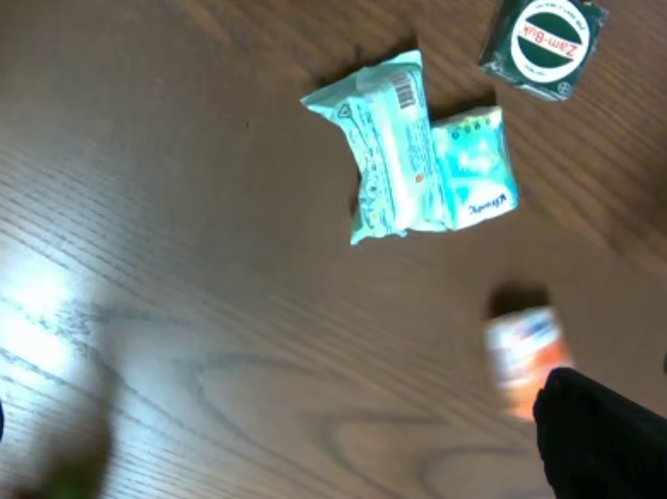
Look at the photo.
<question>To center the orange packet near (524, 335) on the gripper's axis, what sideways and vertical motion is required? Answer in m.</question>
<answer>It's 0.198 metres right and 0.200 metres down.</answer>
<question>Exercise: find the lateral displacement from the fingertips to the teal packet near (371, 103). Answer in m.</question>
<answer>About 0.067 metres right.</answer>
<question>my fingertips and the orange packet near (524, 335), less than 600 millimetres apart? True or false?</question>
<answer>True</answer>
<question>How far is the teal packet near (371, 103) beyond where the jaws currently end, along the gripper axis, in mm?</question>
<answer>268 millimetres in the pointing direction.</answer>
